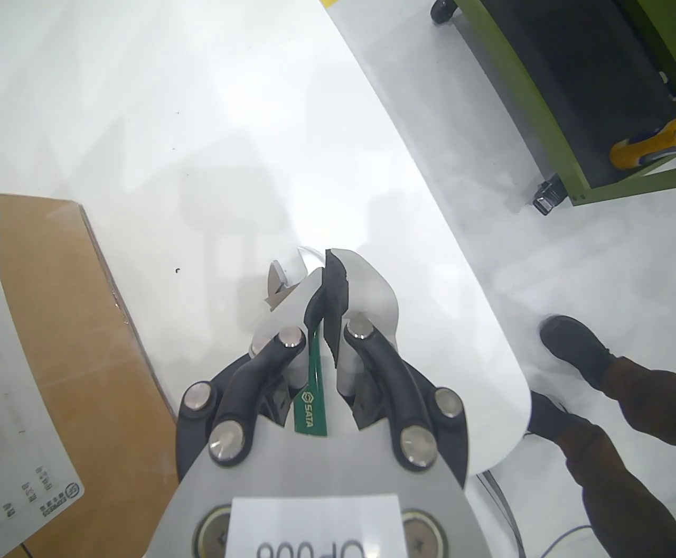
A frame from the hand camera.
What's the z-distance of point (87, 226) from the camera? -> 0.189 m
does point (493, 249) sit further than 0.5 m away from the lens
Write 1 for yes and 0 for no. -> 1
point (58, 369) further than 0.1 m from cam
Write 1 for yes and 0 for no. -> 1
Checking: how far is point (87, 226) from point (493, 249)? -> 0.806 m
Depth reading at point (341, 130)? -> 0.141 m
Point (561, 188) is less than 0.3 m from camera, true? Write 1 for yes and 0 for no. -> 0
